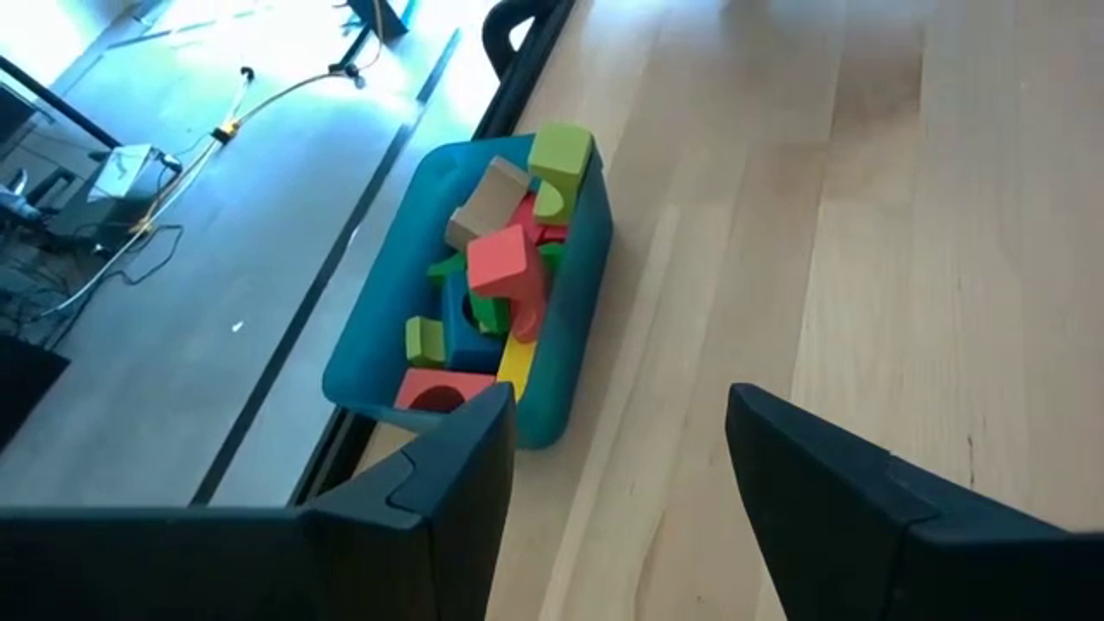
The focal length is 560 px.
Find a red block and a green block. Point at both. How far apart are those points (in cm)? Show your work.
Red block: at (504, 257), depth ~ 26.4 cm
Green block: at (423, 328), depth ~ 34.3 cm
Gap across the image ~ 6.7 cm
Depth gap = 34.3 - 26.4 = 7.9 cm
Straight-line distance = sqrt(gap across the image**2 + depth gap**2) = sqrt(6.7**2 + 7.9**2) = 10.4 cm
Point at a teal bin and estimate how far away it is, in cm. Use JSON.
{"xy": [363, 378], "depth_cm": 32.0}
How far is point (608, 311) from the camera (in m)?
0.340
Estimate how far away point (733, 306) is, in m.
0.311
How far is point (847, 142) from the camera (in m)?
0.339
